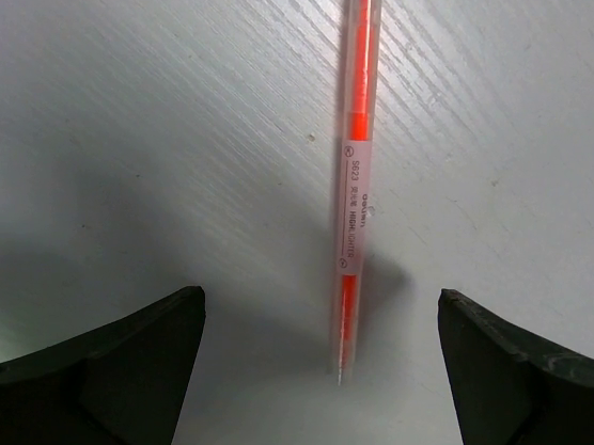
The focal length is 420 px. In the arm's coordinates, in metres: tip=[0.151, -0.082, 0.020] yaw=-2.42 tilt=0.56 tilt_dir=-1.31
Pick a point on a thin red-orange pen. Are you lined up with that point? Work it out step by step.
Thin red-orange pen: pixel (355, 193)
Going straight down, the gripper lands at: (311, 283)
Gap right in the picture ≈ 0.014 m
Gap up in the picture ≈ 0.036 m
Picture right, in the arm's axes = (cos(yaw), sin(yaw)) = (cos(-2.42), sin(-2.42)) = (-0.751, -0.661)
Picture up, in the arm's axes = (-sin(yaw), cos(yaw)) = (0.661, -0.751)
Move = gap right * picture right + gap up * picture up = 0.014 * (-0.751, -0.661) + 0.036 * (0.661, -0.751) = (0.013, -0.036) m
New position = tip + move = (0.151, -0.082) + (0.013, -0.036) = (0.164, -0.118) m
Length of the move = sqrt(0.013^2 + (-0.036)^2) = 0.038 m
Lined up (within 0.02 m)? 0.038 >= 0.02, so no
